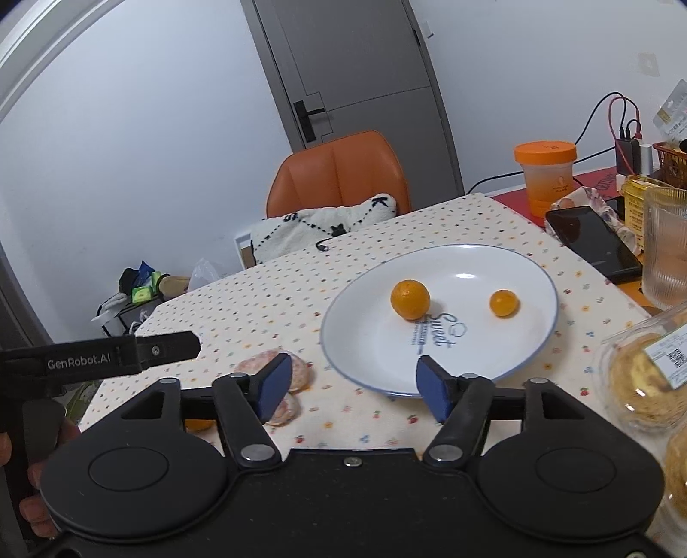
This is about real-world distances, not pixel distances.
Judging from the image, how far is point (126, 308) from point (318, 306)?
=> roughly 74.9 inches
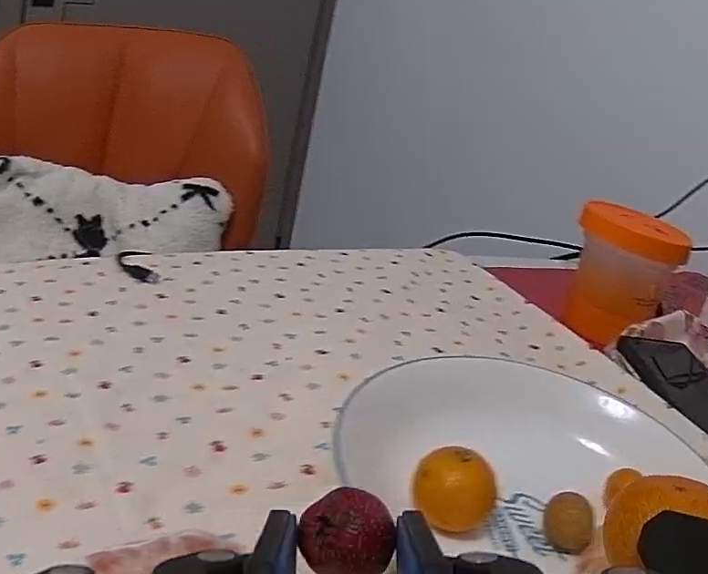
Judging from the image, how far is point (176, 302) from point (573, 496)?
=> roughly 11.6 inches
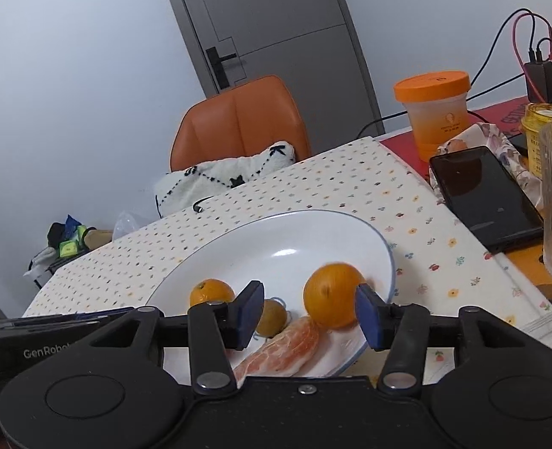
Judging from the image, how far is point (229, 254) from point (107, 410)?
=> roughly 10.3 inches
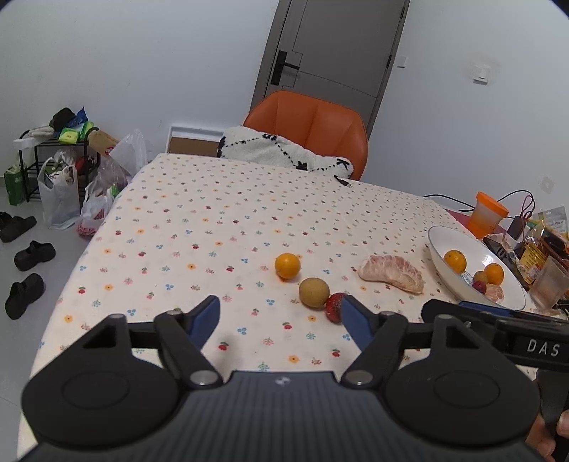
Judging from the image, how far is point (290, 57) from point (203, 281)?
=> roughly 64.9 inches
